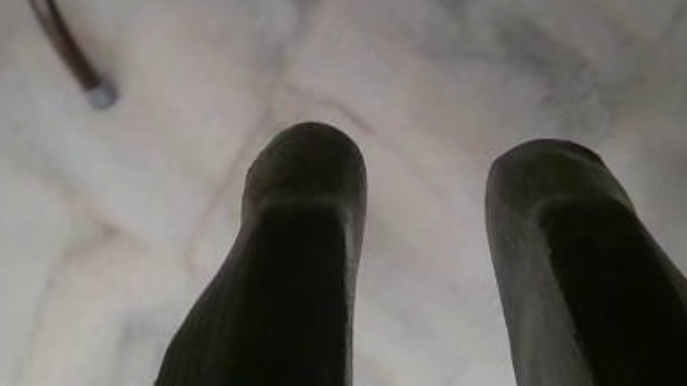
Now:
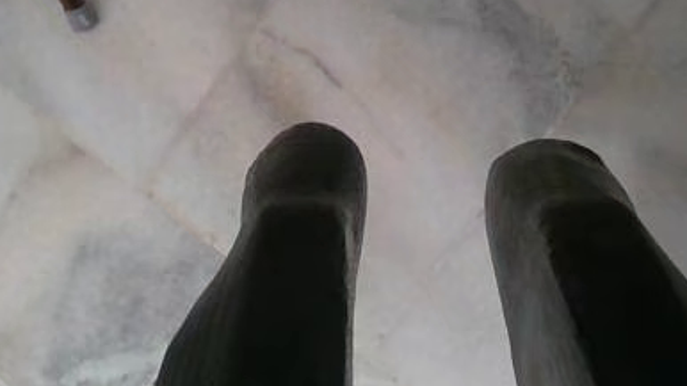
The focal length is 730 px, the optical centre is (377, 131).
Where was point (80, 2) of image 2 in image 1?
[98, 80]
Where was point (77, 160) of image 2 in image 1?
[111, 240]
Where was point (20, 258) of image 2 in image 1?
[64, 347]
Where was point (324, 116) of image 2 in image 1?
hidden
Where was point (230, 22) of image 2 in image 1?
[252, 81]
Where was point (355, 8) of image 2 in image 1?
[377, 53]
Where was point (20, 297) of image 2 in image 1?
out of view
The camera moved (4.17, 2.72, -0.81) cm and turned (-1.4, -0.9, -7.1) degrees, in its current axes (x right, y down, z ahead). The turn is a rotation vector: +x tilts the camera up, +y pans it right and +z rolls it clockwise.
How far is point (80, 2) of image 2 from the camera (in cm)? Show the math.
Same point in image 1: (98, 80)
Lens distortion: small
Corrected for the turn = (98, 80) rotated by (1.4, 0.9, 7.1) degrees = (120, 29)
Parallax in x = 120 - 80 = 40 px
Pixels from centre = 120 - 377 = -257 px
Depth = (focal length * move right - pixels from centre * move ahead) / parallax = (730 * 4.17 - (-257) * (-0.81)) / 40 = (3044.1 - 208.17) / 40 = 2835.93 / 40 = 70.9 cm
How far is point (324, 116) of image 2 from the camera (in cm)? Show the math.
Same point in image 1: hidden, so can't triangulate
Estimated depth: about 68.4 cm
